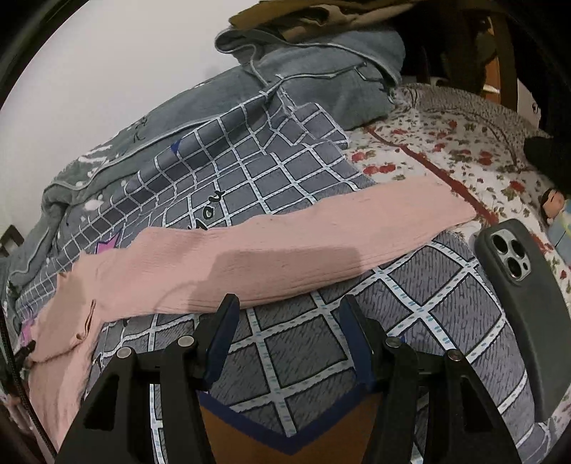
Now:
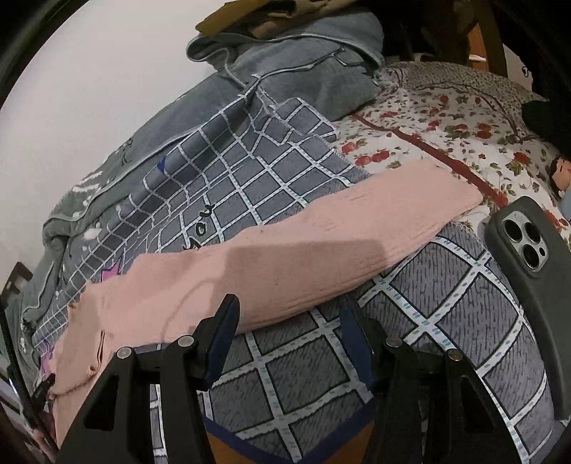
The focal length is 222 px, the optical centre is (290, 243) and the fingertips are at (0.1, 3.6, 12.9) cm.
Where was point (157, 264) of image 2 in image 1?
[158, 242]
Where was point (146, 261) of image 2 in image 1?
[148, 237]
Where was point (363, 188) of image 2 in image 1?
[369, 193]
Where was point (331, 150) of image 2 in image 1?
[342, 157]
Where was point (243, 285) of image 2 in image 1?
[248, 268]
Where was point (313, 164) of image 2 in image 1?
[323, 167]
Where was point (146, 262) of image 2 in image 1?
[148, 239]
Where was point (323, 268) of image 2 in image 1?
[325, 258]
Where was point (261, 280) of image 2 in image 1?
[265, 265]
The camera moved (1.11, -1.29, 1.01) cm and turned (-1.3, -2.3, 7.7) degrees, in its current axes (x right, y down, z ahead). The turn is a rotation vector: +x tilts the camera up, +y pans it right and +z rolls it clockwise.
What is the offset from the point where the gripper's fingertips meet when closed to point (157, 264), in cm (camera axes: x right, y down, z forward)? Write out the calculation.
Match in image 1: (158, 242)
Lens distortion: too large to triangulate
Depth by eye ≈ 17.4 cm
Right of the camera ≈ -12.1 cm
Down from the camera ≈ 1.9 cm
Offset = (right, down, depth) - fingertips = (-12.1, 1.9, 17.4) - (0.1, 3.6, 12.9) = (-12.2, -1.7, 4.5) cm
Between the fingers? no
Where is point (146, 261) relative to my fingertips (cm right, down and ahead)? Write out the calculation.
Match in image 1: (148, 237)
Lens distortion: too large to triangulate
Depth by eye ≈ 17.7 cm
Right of the camera ≈ -13.5 cm
Down from the camera ≈ 1.7 cm
Offset = (right, down, depth) - fingertips = (-13.5, 1.7, 17.7) - (0.1, 3.6, 12.9) = (-13.6, -1.9, 4.8) cm
Between the fingers? no
